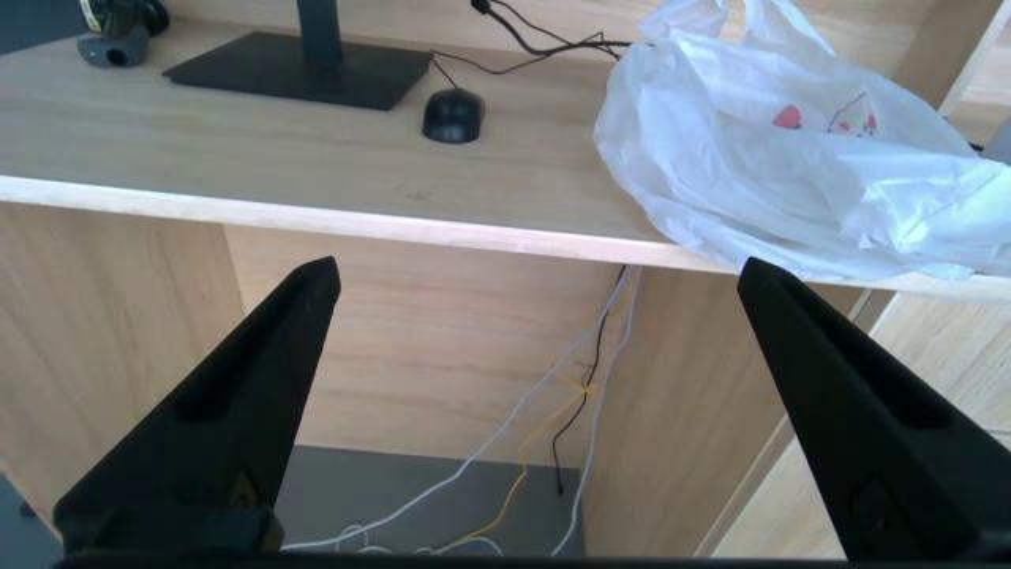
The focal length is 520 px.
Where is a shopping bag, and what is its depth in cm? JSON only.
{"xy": [790, 143], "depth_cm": 24.9}
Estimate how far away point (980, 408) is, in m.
0.420
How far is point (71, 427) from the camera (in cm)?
59.3
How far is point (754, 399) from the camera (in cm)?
48.8
